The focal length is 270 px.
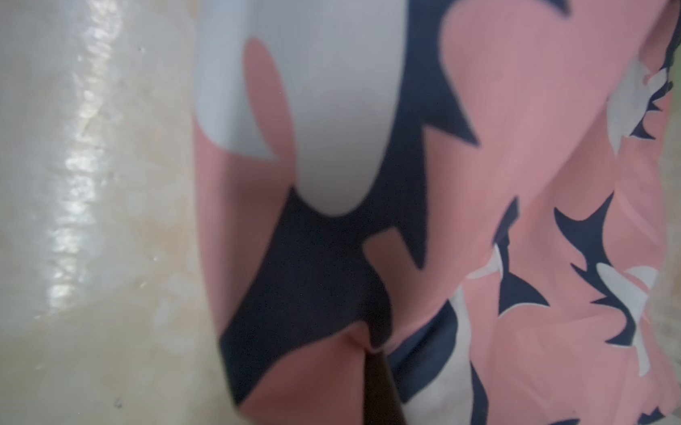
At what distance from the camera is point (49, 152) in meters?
0.08

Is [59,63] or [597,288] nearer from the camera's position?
[59,63]

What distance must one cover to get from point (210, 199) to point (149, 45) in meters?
0.04

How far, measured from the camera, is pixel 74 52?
0.248 ft

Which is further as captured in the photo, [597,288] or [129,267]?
[597,288]

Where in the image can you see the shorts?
[528,162]

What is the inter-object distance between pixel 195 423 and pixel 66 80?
110 millimetres

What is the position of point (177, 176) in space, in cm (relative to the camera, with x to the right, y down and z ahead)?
(-5.2, -1.1, 8.9)

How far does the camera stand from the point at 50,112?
7.5 centimetres

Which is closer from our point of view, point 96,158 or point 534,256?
point 96,158

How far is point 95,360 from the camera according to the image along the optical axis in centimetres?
8.7

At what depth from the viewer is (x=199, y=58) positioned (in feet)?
0.28

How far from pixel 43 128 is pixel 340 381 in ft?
0.34

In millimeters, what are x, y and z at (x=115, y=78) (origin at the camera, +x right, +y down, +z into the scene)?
(-64, -36, 80)

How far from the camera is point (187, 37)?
0.09 metres

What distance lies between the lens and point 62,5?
0.07 metres

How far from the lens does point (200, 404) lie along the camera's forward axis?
0.10 m

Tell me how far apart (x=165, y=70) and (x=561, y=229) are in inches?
8.86
